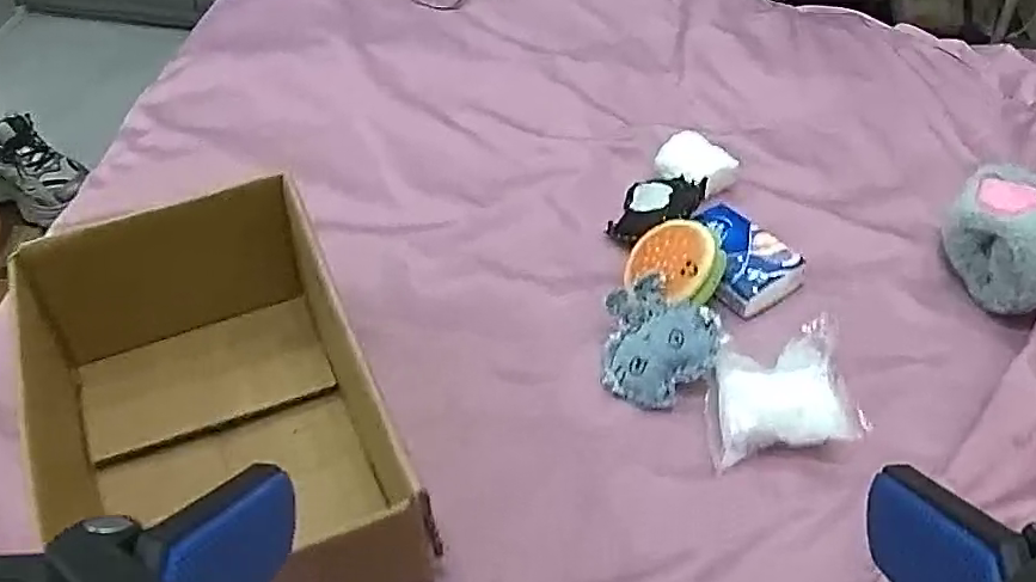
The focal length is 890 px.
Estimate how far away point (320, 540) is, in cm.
30.7
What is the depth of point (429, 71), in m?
0.65
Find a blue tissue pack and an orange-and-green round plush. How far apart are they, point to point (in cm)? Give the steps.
Blue tissue pack: pixel (756, 259), depth: about 51.5 cm
Orange-and-green round plush: pixel (681, 271), depth: about 48.5 cm
Offset in the image plane: about 4.8 cm
Depth offset = 51.5 - 48.5 = 3.0 cm
Distance = sqrt(offset in the image plane^2 + depth offset^2) = sqrt(4.8^2 + 3.0^2) = 5.7 cm
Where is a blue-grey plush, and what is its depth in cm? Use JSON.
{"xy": [657, 355], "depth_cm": 46.0}
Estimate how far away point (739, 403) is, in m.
0.44
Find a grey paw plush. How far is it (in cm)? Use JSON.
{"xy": [1013, 242], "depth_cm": 49.3}
